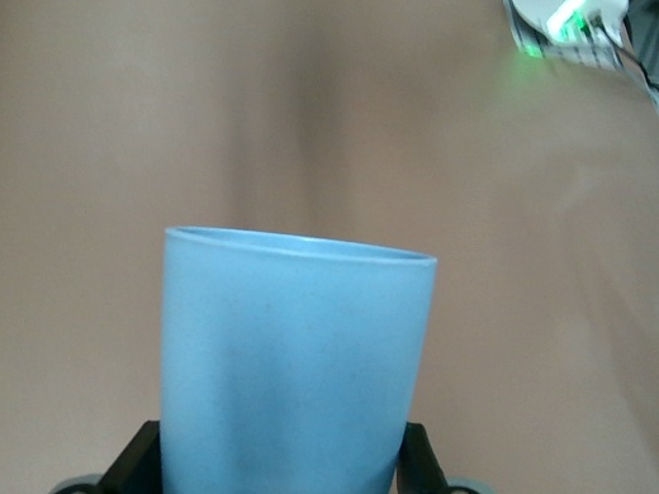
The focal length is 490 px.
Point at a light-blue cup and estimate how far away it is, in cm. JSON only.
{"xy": [292, 335], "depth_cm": 10.2}
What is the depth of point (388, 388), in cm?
11.6
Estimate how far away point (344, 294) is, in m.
0.101
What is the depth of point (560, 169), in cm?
74.8
